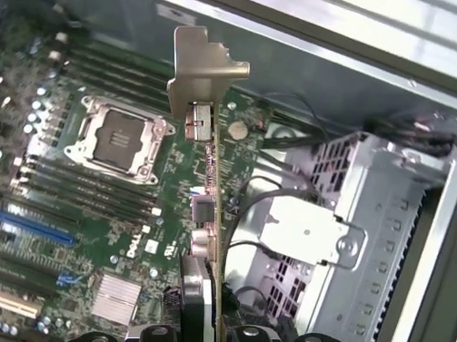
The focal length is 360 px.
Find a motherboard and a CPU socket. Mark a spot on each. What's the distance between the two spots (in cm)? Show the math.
Motherboard: at (68, 231), depth: about 37.6 cm
CPU socket: at (121, 136), depth: about 37.4 cm
Offset across the image: about 11.4 cm
Depth offset = 37.6 - 37.4 = 0.2 cm
Total distance = sqrt(offset across the image^2 + depth offset^2) = sqrt(11.4^2 + 0.2^2) = 11.4 cm
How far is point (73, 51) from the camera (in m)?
0.370
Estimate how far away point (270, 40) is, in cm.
23.5
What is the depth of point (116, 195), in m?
0.373
